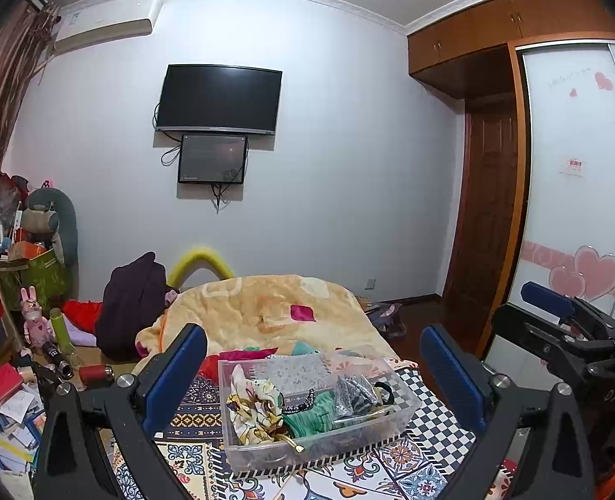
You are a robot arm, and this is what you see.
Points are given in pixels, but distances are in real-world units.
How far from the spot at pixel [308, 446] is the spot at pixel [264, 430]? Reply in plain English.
About 5.5 cm apart.
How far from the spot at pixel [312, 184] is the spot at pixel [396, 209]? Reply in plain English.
About 74.1 cm apart.
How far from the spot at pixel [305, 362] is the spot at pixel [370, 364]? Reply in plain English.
About 14.2 cm apart.
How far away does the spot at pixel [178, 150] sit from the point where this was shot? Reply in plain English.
134.5 cm from the camera.
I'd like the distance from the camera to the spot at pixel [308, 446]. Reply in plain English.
It's roughly 23.8 cm from the lens.
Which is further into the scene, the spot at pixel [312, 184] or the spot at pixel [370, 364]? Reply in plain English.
The spot at pixel [312, 184], I'd say.
